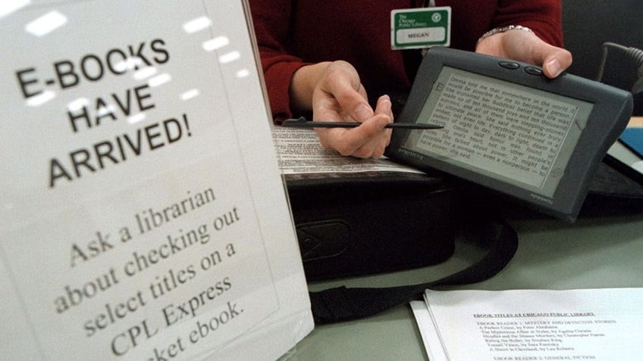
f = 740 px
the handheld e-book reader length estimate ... 198 mm.
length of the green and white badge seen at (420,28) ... 80 mm.
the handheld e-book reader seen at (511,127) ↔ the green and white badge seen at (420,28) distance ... 321 mm.
